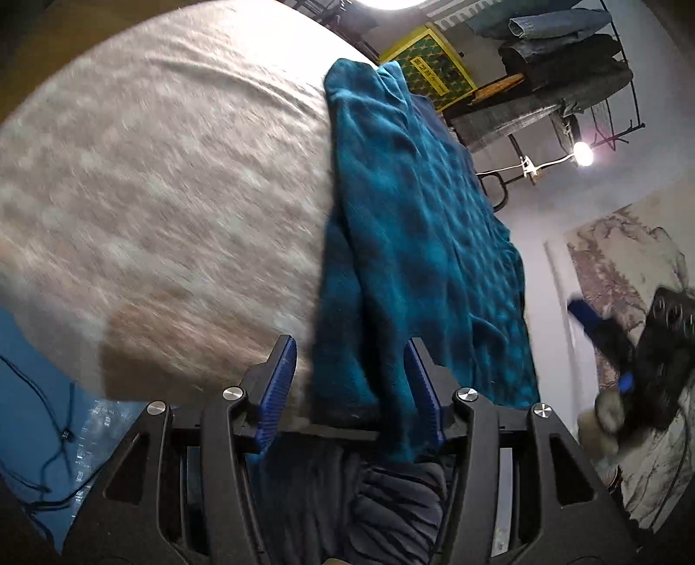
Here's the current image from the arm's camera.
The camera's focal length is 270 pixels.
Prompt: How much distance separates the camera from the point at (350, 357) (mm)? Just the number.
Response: 150

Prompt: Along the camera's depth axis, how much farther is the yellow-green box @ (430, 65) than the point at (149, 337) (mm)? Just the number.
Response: 705

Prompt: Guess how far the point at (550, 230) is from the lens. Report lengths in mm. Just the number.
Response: 1373

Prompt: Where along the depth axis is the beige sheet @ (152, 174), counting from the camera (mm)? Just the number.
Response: 103

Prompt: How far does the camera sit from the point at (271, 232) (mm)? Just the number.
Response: 151

